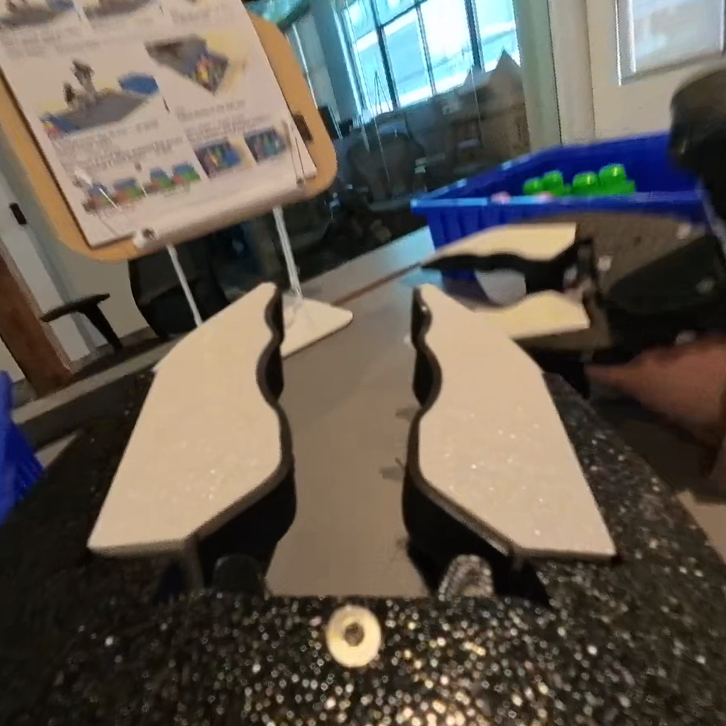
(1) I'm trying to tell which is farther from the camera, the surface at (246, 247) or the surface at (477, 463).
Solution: The surface at (246, 247)
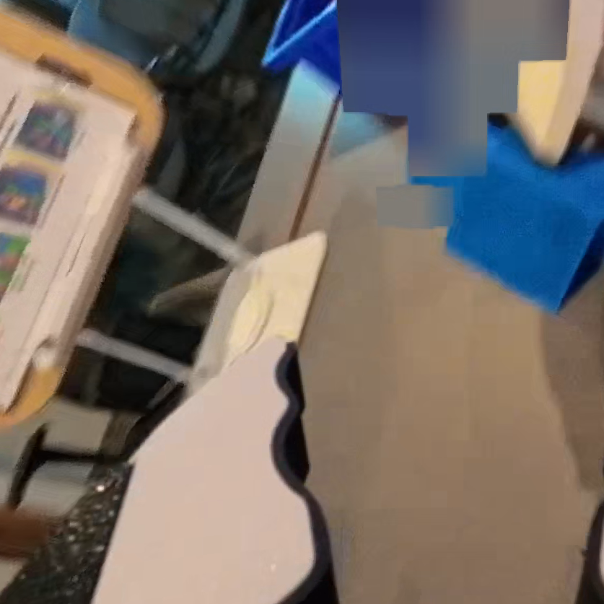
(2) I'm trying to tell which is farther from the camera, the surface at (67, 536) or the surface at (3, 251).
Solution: The surface at (3, 251)
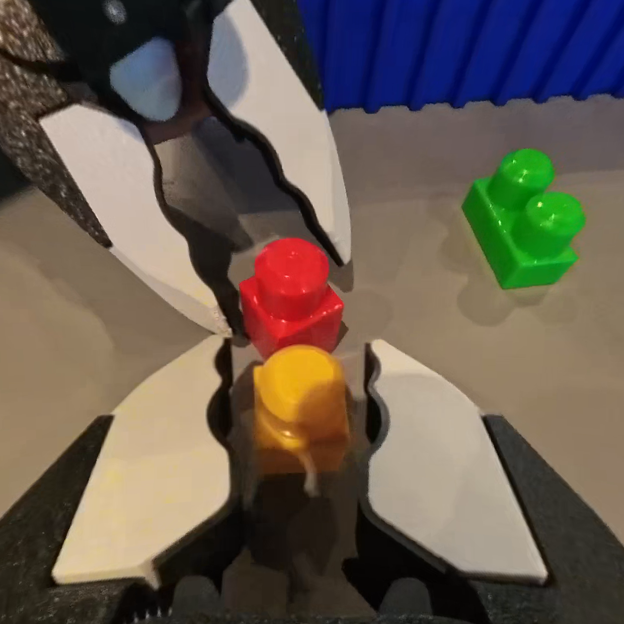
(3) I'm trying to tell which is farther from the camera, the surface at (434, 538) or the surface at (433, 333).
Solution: The surface at (433, 333)
